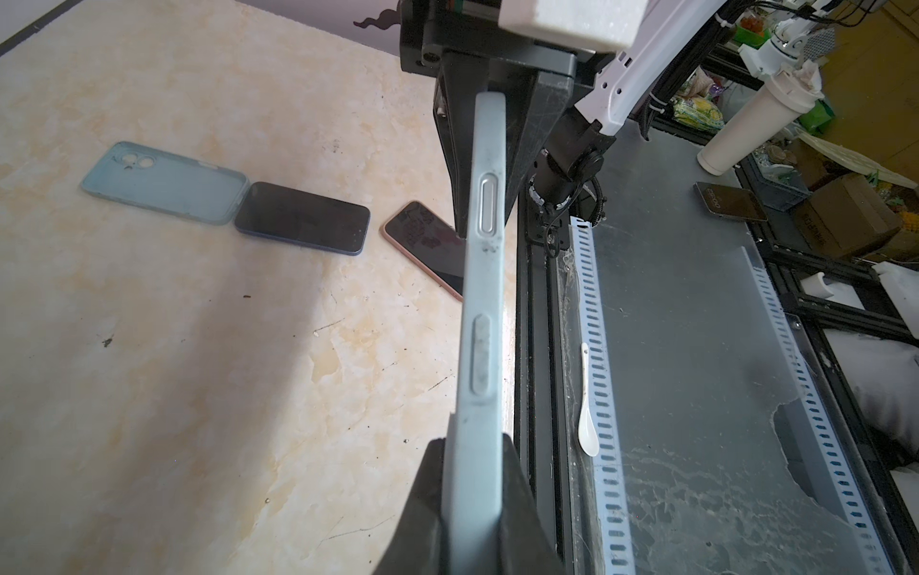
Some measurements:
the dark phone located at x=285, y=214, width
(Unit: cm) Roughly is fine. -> 7
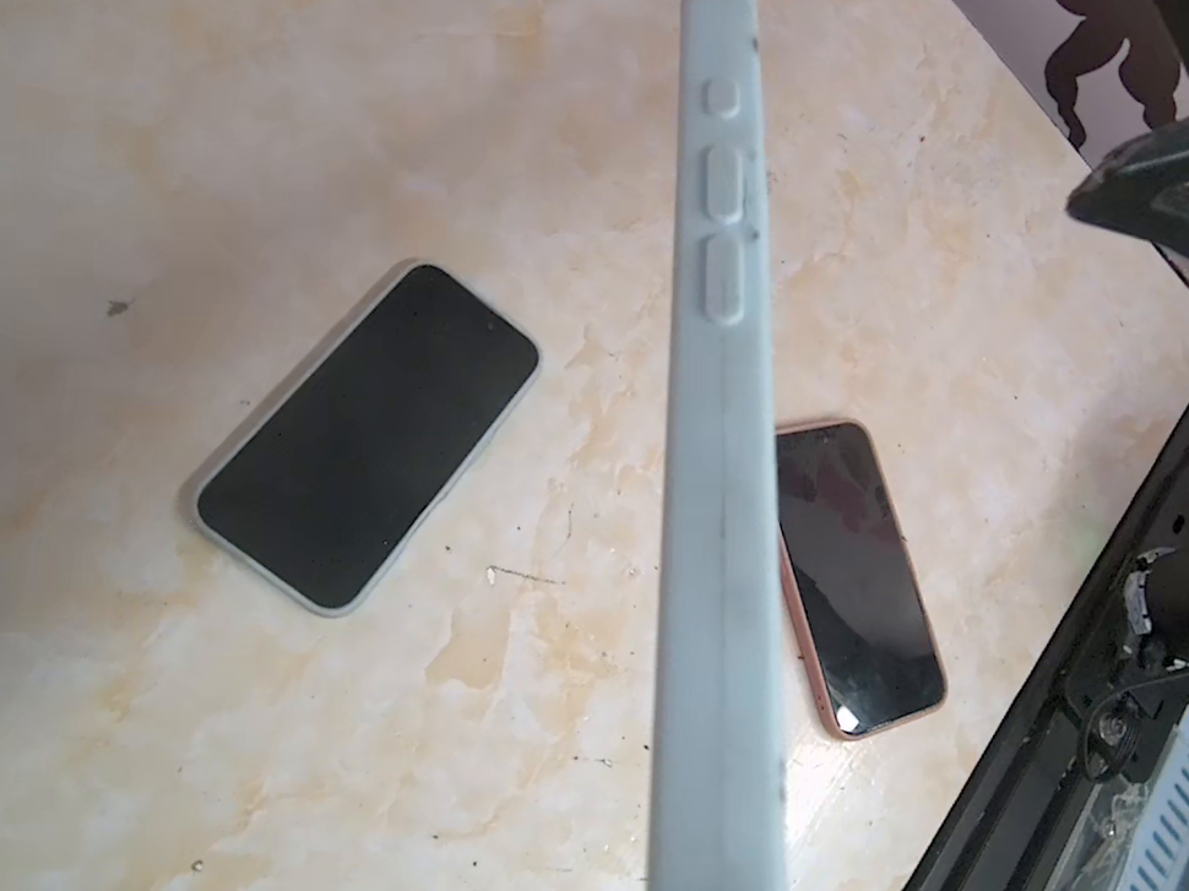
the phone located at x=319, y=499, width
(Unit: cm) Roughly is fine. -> 7
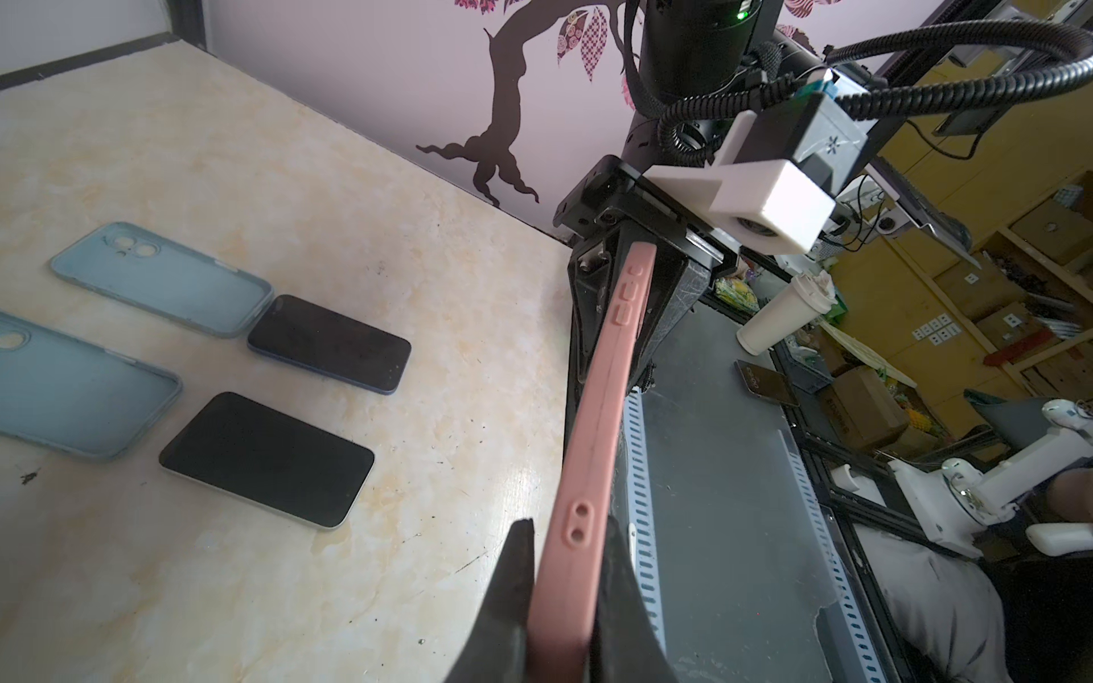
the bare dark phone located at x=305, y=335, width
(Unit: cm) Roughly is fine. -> 7
